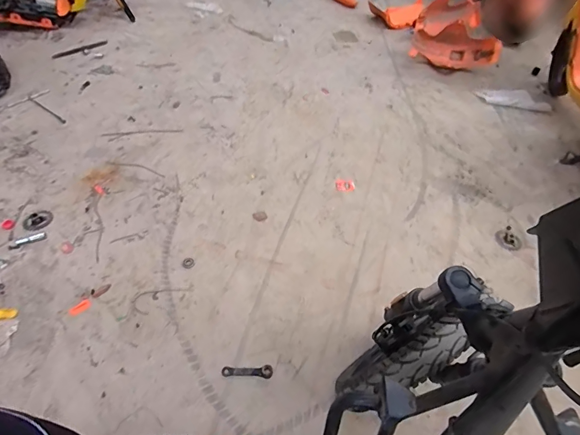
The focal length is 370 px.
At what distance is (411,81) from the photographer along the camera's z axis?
1.881 meters

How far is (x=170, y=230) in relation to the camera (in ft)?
3.868

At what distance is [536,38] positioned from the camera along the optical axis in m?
2.155

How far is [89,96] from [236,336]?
131.1 cm

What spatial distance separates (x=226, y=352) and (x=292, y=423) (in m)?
0.230

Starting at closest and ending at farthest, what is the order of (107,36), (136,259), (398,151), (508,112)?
1. (136,259)
2. (398,151)
3. (508,112)
4. (107,36)

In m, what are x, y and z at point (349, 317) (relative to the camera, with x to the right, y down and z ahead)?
(0.167, 0.283, 1.041)

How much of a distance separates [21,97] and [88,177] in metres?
0.627

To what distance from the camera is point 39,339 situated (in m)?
0.936

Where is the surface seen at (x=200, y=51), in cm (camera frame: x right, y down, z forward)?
(-46.0, -85.2, 189.8)

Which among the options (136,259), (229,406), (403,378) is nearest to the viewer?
(403,378)

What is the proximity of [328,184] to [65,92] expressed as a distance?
124.7cm

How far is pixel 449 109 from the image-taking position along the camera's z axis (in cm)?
175.5

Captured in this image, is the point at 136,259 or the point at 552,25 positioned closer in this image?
the point at 136,259

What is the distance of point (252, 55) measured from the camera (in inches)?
76.74

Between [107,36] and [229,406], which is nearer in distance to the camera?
[229,406]

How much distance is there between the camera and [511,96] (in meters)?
1.818

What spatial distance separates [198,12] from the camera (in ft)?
7.510

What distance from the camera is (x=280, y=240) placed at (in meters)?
1.184

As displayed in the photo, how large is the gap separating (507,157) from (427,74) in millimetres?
647

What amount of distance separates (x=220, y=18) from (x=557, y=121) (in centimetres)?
193.3

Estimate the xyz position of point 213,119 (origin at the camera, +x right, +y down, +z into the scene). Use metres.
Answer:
(-0.333, -0.425, 1.600)

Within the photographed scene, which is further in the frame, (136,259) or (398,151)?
(398,151)
